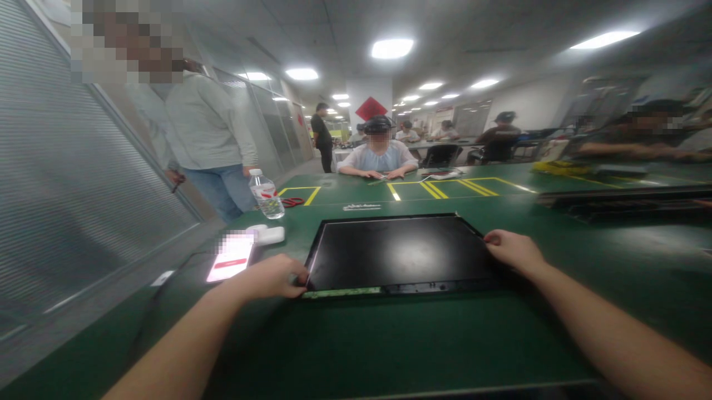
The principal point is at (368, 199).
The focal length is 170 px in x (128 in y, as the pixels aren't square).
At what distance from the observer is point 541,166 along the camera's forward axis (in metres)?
1.05

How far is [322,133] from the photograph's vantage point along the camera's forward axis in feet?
8.84

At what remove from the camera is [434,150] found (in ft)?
7.55

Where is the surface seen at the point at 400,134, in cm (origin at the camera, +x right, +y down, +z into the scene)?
(69.3, -189.0, 382.2)

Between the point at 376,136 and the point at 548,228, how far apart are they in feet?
3.48

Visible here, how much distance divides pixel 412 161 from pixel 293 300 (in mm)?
1140

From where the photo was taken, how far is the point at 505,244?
0.35m

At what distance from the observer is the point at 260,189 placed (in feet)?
1.77

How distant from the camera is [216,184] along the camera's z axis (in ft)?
3.60

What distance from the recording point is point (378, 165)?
1287 mm

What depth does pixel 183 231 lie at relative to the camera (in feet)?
5.62

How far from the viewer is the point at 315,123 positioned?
99.07 inches

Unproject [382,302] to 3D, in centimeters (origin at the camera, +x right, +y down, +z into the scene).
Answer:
(2.4, 23.1, 29.7)

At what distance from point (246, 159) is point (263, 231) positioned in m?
0.79

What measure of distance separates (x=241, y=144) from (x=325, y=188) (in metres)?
0.61

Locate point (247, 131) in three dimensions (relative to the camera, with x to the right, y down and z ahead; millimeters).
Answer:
(-710, -529, 1018)

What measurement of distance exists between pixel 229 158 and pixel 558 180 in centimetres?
179.9
